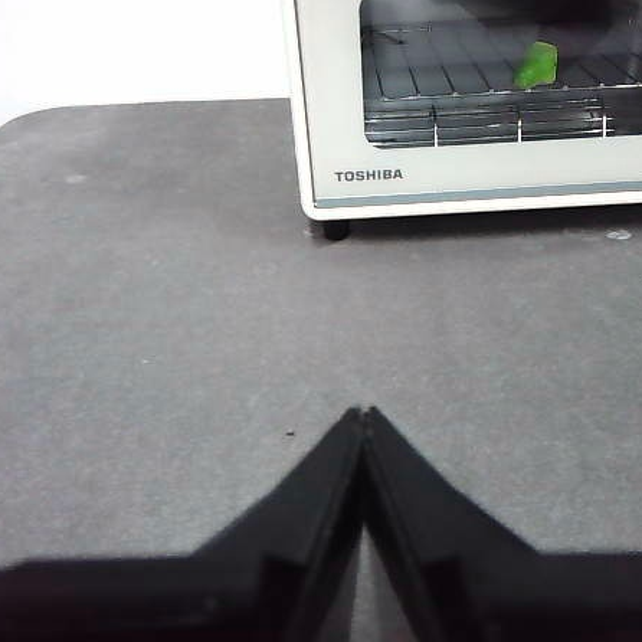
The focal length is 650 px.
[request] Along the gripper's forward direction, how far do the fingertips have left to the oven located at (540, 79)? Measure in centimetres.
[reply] ~29.2 centimetres
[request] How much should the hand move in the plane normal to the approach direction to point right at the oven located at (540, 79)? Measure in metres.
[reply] Right by 0.101 metres, then up by 0.056 metres
